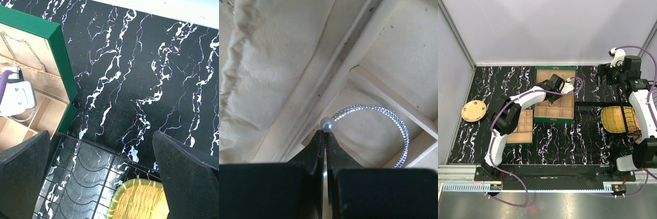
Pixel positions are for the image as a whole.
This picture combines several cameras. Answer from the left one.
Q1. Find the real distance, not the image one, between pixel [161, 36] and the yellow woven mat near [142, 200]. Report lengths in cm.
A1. 37.6 cm

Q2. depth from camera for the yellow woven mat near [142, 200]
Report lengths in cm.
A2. 34.0 cm

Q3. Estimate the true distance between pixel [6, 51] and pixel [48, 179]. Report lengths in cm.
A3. 28.5 cm

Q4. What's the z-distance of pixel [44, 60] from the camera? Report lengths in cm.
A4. 30.8 cm

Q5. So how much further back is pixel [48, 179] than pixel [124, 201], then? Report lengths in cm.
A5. 6.1 cm

